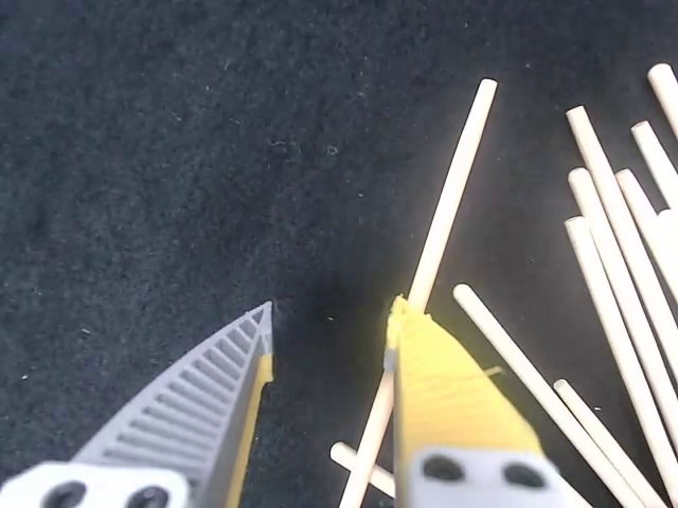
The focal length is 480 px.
Input: Checking: how far is the single chopstick at x=450, y=195 from my camera right now? Roughly is fine. Write numbers in words.
Output: six inches
Input: Between pixel x=422, y=240 and pixel x=458, y=354, which is at greater depth?
Output: pixel x=422, y=240
Input: How much distance separates the camera from pixel x=462, y=110? Roughly is fine. Write numbers in words.
Output: six inches
Input: Which is closer: pixel x=479, y=391, pixel x=213, y=115?
Output: pixel x=479, y=391
Input: Check whether the distance from the camera to pixel x=70, y=407 exceeds 2.8 inches. (Y/N)
Output: Y
Input: Quick one: depth of pixel x=157, y=302? Roughly is fine. Write numbers in words.
Output: six inches
